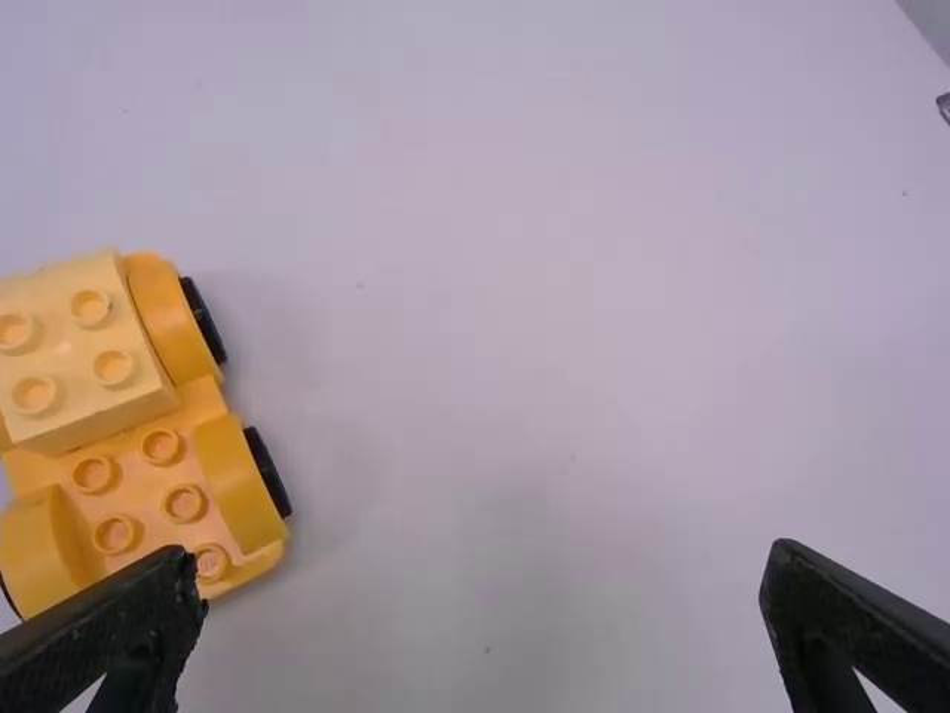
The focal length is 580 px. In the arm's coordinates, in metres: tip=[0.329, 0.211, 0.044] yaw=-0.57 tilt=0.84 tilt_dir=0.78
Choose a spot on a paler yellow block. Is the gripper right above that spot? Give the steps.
Paler yellow block: at (82, 349)
Going straight down, the gripper lands at: (416, 579)
Error right in the image ≈ -0.084 m
Error up in the image ≈ 0.050 m
Image right, in the arm's axes = (cos(yaw), sin(yaw)) = (cos(-0.57), sin(-0.57)) = (0.842, -0.540)
Image up, in the arm's axes = (-sin(yaw), cos(yaw)) = (0.540, 0.842)
Move = error right * image right + error up * image up = -0.084 * (0.842, -0.540) + 0.050 * (0.540, 0.842) = (-0.044, 0.087) m
New position = tip + move = (0.329, 0.211) + (-0.044, 0.087) = (0.285, 0.298) m
Length of the move = sqrt((-0.044)^2 + 0.087^2) = 0.097 m
Lined up (within 0.02 m)? 0.097 >= 0.02, so no
